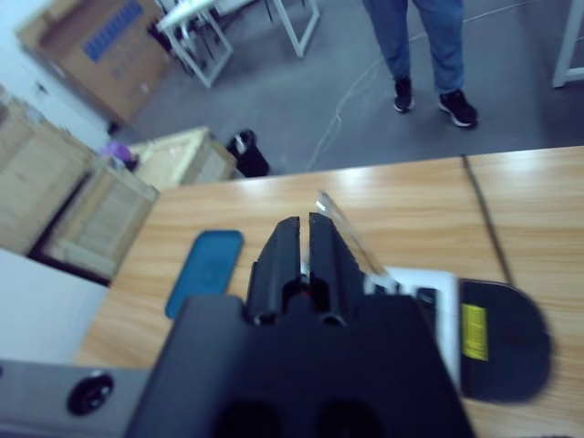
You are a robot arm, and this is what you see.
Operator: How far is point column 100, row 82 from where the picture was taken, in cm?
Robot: ~353.5cm.
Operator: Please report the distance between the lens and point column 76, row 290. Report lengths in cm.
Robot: ~80.4cm.
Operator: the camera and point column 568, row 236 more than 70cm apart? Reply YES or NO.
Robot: NO.
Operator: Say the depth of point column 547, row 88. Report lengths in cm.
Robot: ~132.9cm.
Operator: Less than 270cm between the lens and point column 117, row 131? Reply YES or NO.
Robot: NO.
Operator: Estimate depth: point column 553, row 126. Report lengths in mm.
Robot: ~1220mm.
